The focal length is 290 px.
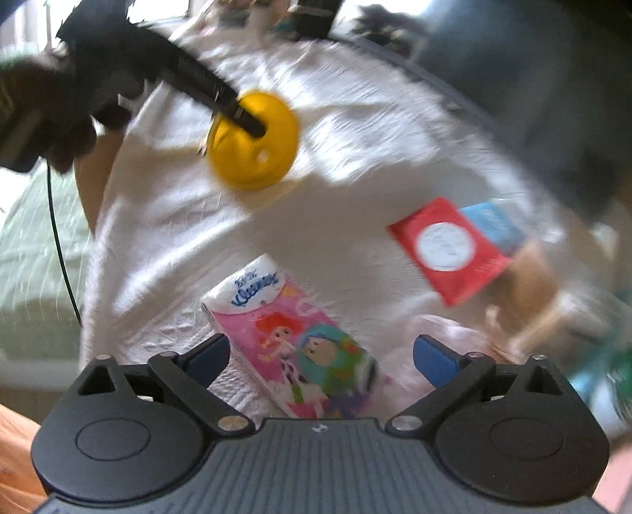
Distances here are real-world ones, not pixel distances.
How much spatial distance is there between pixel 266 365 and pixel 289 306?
0.117ft

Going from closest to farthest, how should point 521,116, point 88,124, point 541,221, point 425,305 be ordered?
point 88,124, point 425,305, point 521,116, point 541,221

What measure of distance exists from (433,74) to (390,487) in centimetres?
49.5

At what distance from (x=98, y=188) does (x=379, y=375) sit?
0.361m

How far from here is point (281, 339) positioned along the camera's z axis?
15.1 cm

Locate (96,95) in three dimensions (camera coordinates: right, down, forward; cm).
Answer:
(-13.8, -10.7, 11.8)

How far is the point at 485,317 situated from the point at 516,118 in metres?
0.238

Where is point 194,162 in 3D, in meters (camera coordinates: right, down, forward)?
(-0.130, -0.110, 0.272)

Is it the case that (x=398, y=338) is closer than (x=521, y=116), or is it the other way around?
(x=398, y=338)

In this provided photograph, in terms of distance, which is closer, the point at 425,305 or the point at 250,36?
the point at 425,305

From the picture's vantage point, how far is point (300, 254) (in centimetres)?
22.4

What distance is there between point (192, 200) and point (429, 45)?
42.5 centimetres

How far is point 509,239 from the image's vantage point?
0.225m

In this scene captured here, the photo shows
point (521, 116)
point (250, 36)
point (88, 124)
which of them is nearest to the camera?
point (88, 124)

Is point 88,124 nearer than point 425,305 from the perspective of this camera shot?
Yes

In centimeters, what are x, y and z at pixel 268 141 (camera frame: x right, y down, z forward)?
(-4.2, -10.4, 22.2)

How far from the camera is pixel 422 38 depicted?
1.152ft

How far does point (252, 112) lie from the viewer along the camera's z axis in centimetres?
19.7

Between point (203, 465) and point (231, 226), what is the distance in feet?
0.662

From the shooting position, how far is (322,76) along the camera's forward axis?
1.329 feet

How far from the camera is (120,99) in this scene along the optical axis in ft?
0.453

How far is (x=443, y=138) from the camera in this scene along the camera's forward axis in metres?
0.330

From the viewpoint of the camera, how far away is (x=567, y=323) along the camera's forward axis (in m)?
0.154
